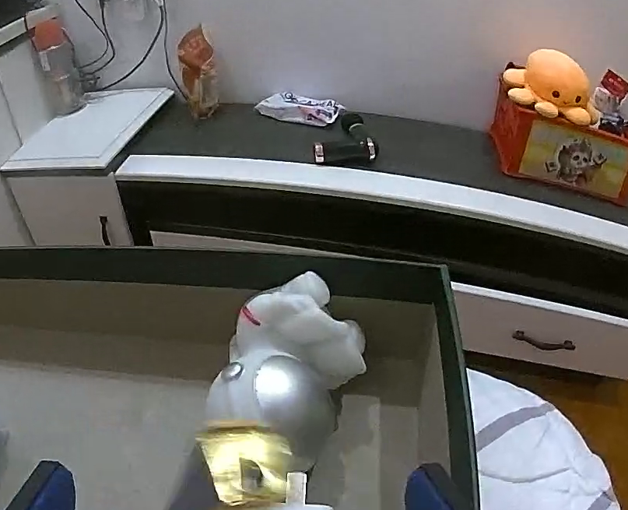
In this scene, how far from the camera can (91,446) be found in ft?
0.550

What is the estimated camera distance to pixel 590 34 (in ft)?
2.966

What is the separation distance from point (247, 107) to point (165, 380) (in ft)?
3.391

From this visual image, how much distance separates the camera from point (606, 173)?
89.5cm

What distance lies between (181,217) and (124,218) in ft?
0.441

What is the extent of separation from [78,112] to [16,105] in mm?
170

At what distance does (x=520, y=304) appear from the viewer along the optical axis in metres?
0.901

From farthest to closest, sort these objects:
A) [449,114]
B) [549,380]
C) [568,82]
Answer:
[449,114], [549,380], [568,82]

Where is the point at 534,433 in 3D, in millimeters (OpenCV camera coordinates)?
(101, 73, 187)

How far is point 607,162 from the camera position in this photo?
2.885 feet

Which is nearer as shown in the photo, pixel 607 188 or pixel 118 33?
pixel 607 188

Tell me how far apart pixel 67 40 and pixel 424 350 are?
1.222 m

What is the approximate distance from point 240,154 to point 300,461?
87.4 cm

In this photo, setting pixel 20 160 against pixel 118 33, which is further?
pixel 118 33

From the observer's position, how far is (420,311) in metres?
0.184

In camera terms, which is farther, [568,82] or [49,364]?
[568,82]

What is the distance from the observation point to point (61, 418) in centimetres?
17.6

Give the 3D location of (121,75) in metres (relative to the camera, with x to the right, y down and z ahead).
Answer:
(-0.488, -0.499, 1.152)

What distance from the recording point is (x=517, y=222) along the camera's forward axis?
33.15 inches

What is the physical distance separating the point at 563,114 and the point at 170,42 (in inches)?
35.52

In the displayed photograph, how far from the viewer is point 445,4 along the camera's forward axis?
3.103ft

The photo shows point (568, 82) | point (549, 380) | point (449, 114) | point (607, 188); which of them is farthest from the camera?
point (449, 114)

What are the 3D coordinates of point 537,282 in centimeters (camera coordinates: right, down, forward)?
(44.9, 3.7, 88.9)
